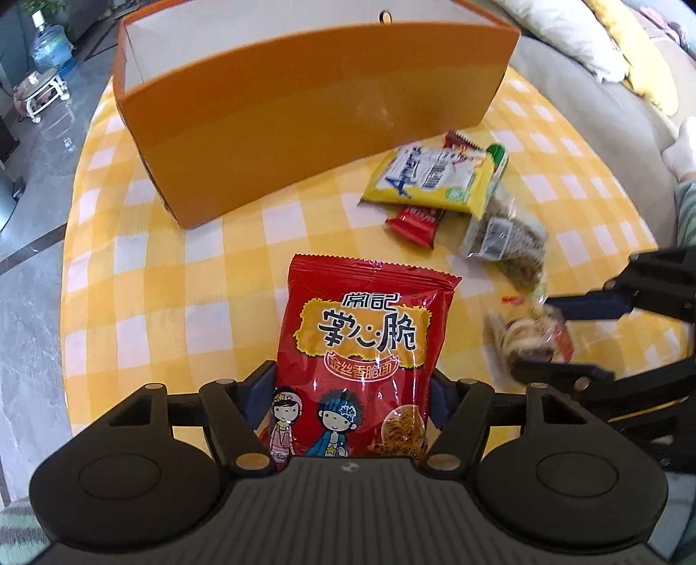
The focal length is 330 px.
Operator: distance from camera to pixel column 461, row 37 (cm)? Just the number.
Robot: 16.6
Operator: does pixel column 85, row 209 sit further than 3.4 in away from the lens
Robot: Yes
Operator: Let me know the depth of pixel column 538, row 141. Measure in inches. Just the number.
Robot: 11.1
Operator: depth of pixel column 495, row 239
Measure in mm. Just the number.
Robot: 181
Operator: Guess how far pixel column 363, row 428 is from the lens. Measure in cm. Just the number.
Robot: 12.5
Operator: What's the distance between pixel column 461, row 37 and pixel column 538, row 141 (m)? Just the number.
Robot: 0.172
